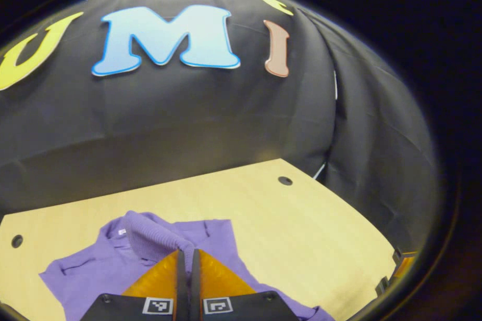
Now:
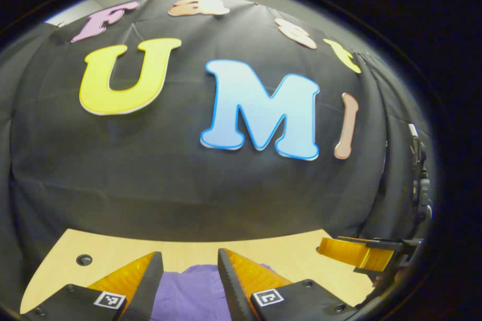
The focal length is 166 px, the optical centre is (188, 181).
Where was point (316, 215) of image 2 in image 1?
[265, 140]
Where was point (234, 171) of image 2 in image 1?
[136, 93]
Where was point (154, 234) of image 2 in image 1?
[75, 191]
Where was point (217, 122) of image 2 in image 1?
[109, 53]
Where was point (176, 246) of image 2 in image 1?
[103, 201]
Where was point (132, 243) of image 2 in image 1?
[58, 208]
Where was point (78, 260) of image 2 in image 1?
[13, 243]
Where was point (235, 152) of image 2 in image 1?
[133, 73]
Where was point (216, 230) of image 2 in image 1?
[139, 171]
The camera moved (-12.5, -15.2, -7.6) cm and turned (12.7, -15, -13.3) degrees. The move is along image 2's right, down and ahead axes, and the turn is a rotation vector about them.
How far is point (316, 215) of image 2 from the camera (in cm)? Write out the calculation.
In image 1: (265, 140)
Lens distortion: too large to triangulate
Depth by eye ≈ 56.6 cm
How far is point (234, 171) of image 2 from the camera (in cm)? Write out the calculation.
In image 1: (136, 93)
Lens distortion: too large to triangulate
Depth by eye ≈ 51.1 cm
